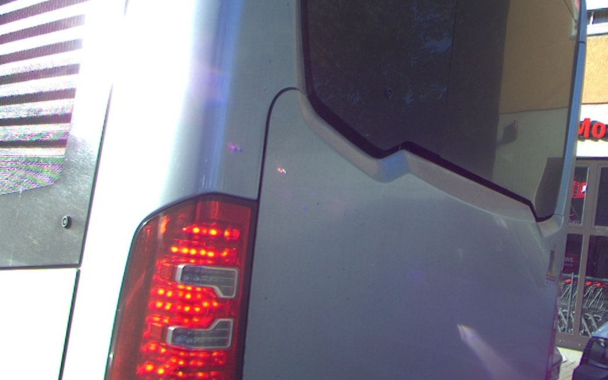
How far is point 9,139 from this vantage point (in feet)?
5.46

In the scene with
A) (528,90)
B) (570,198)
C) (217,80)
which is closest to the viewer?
(217,80)

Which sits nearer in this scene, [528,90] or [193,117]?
[193,117]

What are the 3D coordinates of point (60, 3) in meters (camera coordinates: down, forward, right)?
(-0.45, 1.58, -0.61)

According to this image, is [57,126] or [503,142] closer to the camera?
[57,126]

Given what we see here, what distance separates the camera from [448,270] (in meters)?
1.69

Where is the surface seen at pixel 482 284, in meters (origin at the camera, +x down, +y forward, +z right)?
(0.31, 1.93, 0.61)

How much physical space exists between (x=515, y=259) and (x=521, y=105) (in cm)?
56

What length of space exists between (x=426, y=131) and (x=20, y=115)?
3.64 ft

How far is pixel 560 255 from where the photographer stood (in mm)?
2603

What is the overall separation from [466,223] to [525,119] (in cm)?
66

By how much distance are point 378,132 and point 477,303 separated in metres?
0.77

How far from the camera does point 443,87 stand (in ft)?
5.49

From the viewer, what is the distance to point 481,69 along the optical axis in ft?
6.20

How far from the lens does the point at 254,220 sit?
1.17 metres

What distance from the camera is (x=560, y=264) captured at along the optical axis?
2653mm

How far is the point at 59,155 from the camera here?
1.63 meters

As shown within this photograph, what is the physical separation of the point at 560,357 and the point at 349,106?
6.71 ft

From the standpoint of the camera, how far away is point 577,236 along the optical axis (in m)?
2.90

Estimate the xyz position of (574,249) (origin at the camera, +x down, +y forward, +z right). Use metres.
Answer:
(0.29, 2.83, 1.37)

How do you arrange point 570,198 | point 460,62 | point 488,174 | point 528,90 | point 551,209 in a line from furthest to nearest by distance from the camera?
1. point 570,198
2. point 551,209
3. point 528,90
4. point 488,174
5. point 460,62

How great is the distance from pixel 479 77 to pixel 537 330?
44.6 inches

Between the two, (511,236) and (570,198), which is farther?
(570,198)
